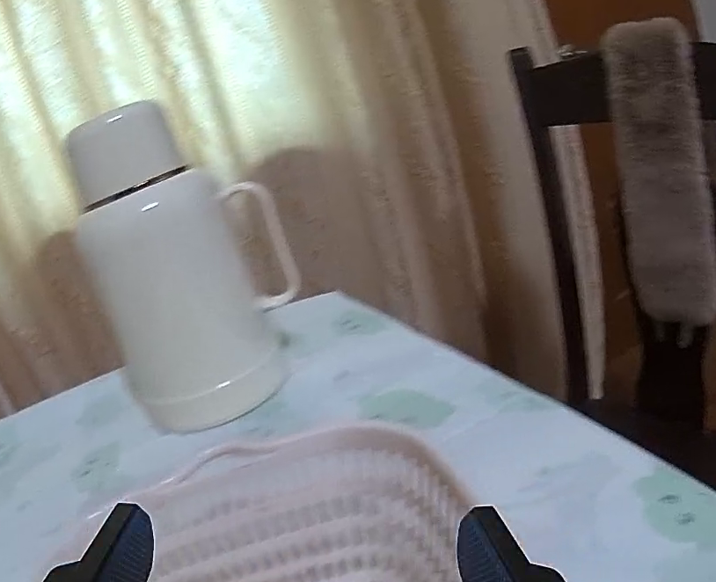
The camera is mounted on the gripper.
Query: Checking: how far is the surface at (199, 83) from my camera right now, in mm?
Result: 850
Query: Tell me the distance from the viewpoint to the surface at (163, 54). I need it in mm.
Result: 824
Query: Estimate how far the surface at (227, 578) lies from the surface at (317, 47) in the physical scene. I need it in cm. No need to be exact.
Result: 95
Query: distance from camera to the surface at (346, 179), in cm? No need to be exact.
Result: 105
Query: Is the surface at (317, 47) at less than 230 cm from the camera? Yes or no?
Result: Yes.
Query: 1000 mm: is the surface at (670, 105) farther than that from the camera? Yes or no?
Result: No.
